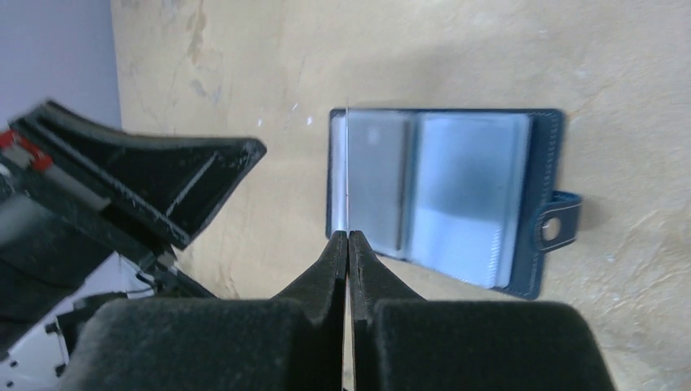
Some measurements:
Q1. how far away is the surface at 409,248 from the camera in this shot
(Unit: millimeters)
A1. 233 millimeters

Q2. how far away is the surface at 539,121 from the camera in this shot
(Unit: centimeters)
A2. 17.6 centimeters

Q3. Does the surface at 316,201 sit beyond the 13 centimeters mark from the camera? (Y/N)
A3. Y

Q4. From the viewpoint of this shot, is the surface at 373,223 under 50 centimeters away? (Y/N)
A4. Y

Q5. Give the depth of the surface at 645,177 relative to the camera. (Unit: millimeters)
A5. 156 millimeters

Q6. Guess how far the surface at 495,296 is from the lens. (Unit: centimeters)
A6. 21.0 centimeters

